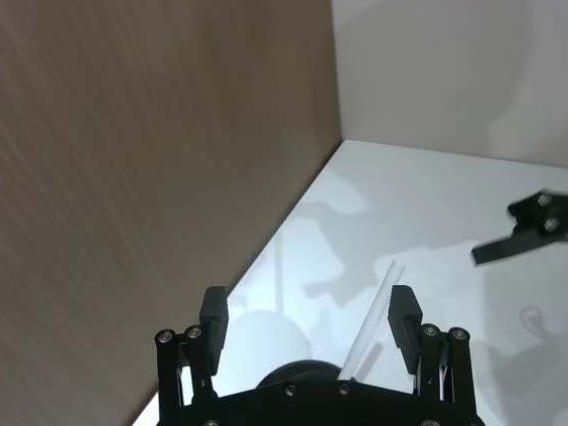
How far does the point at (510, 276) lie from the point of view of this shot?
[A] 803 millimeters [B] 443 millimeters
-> B
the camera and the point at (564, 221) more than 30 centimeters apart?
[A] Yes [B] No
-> B
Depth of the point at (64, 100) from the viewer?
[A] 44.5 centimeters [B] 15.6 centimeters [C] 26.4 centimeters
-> C
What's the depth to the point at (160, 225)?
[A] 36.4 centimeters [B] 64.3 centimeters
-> A
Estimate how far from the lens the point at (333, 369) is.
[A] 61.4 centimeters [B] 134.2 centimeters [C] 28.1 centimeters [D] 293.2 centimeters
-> C
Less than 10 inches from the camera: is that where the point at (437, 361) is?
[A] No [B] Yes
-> B
